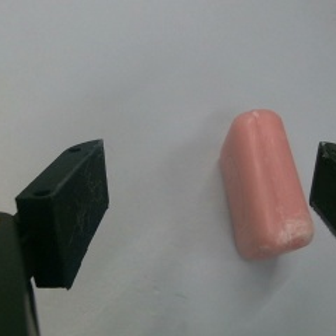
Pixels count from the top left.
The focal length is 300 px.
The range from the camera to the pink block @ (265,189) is 14.7 centimeters.
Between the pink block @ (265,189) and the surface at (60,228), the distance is 10.2 centimeters.
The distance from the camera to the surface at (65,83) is 23.8 centimeters.
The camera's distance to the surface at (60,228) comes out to 7.7 centimeters.
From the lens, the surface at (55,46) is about 25.2 centimeters away.
